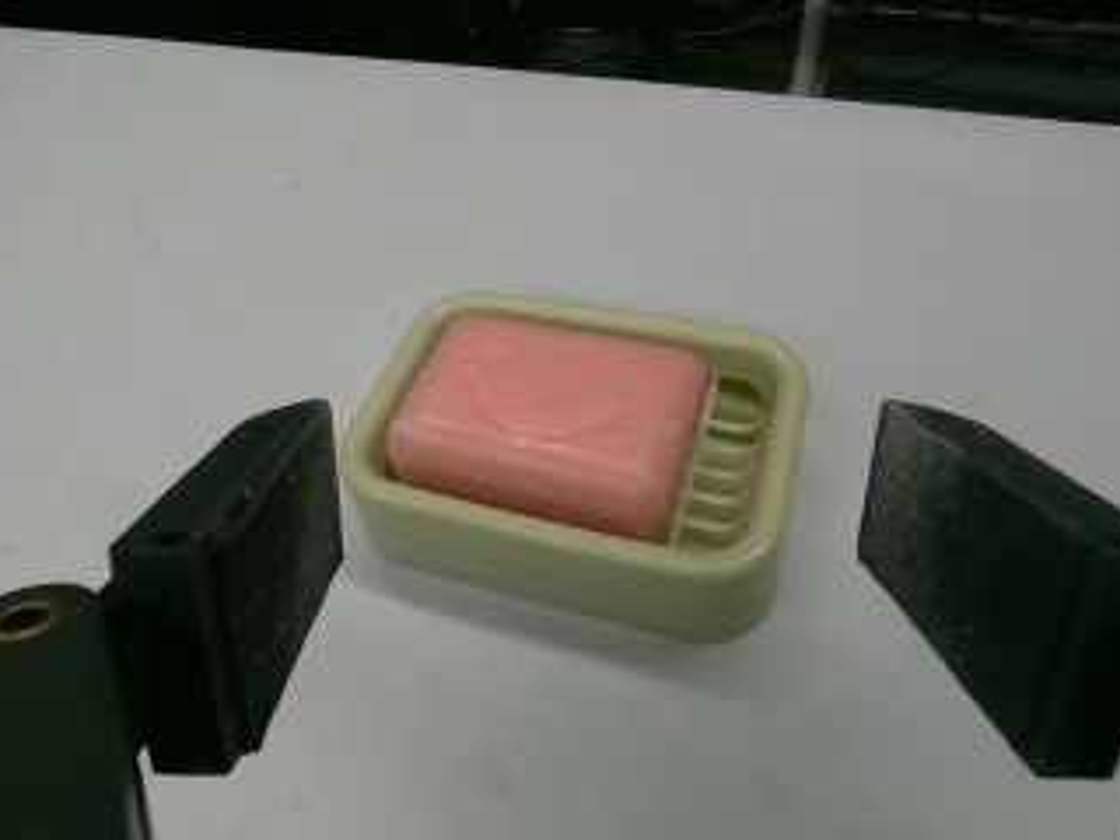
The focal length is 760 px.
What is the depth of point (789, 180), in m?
0.322
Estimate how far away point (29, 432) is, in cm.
27.9
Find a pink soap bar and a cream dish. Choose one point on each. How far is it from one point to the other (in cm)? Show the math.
Pink soap bar: pixel (551, 421), depth ≈ 19.6 cm
Cream dish: pixel (568, 561), depth ≈ 19.2 cm
Offset across the image ≈ 3.5 cm
Depth offset = 19.6 − 19.2 = 0.4 cm
Distance = √(offset across the image² + depth offset²) = √(3.5² + 0.4²) = 3.5 cm
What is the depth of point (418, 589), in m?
0.220
